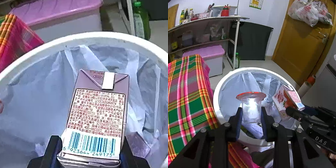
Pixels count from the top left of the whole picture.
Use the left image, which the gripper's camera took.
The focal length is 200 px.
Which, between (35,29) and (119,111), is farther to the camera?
(35,29)

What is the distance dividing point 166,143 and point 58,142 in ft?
0.376

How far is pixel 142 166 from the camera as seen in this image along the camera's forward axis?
0.086 meters

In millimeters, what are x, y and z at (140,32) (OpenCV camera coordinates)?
(308, -287, 1029)

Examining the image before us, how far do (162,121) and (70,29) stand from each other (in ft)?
2.504

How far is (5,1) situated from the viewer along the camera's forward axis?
1.091 meters

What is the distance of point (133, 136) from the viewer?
246 millimetres

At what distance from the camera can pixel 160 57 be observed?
7.95 inches

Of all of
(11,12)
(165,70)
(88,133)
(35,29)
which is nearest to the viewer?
(88,133)

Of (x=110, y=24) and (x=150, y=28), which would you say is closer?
(x=150, y=28)

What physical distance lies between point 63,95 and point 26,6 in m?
0.948

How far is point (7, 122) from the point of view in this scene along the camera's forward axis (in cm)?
24.7

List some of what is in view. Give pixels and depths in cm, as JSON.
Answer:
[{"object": "pink drink carton", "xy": [97, 112], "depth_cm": 11.6}]

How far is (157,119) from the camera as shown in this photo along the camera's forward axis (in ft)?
0.797

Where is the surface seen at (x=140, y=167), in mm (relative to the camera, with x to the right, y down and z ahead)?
(27, 40, 86)

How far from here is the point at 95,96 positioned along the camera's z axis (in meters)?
0.124

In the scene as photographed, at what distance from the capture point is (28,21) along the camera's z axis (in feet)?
2.875

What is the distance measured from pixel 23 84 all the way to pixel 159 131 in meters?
0.201
